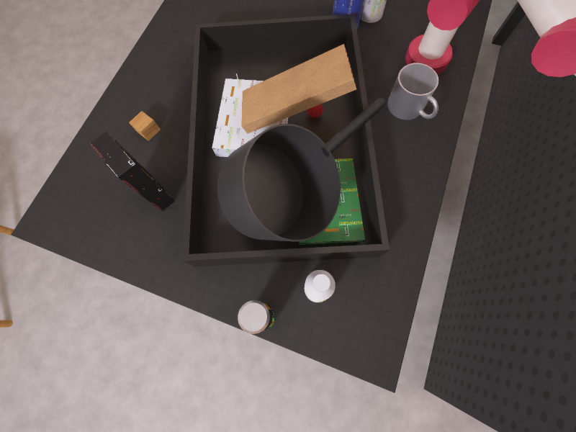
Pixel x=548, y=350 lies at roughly 67 centimetres from the camera.
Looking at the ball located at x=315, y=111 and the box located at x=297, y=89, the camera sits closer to the box.
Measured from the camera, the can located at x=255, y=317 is 52 centimetres away.
